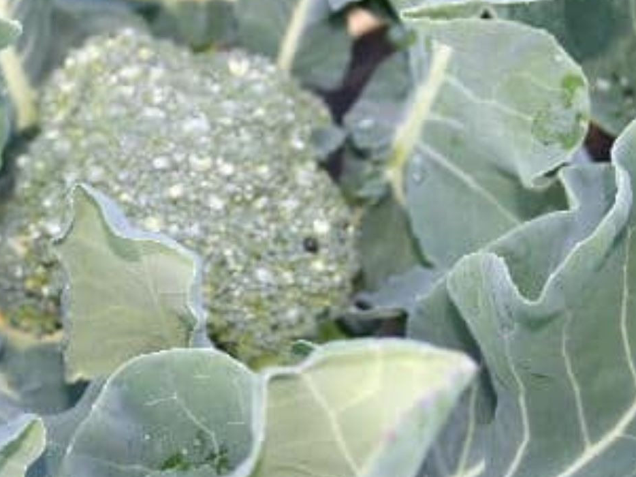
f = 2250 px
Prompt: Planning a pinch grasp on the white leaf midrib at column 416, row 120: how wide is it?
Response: about 9 millimeters

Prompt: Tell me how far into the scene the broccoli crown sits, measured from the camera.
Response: about 962 millimeters

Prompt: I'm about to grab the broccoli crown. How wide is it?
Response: about 149 millimeters

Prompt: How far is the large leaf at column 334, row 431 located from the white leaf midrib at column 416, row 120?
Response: about 274 millimeters

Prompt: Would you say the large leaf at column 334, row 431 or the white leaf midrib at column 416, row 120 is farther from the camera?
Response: the white leaf midrib

